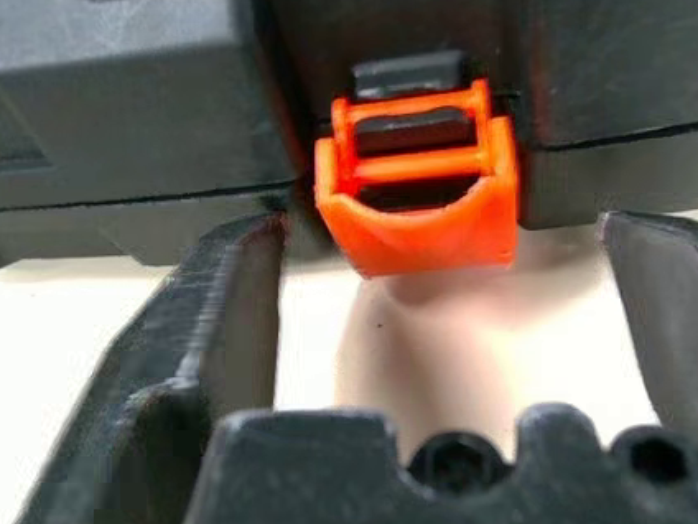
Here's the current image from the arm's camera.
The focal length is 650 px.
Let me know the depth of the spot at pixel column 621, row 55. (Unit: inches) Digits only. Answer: 3.2
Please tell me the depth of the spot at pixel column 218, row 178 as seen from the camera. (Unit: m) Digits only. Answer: 0.103
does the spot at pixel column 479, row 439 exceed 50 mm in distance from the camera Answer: yes
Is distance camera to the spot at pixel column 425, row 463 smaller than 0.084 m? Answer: yes
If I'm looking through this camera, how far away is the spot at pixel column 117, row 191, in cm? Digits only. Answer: 10.8
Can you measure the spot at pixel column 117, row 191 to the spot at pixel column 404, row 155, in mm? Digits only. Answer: 47
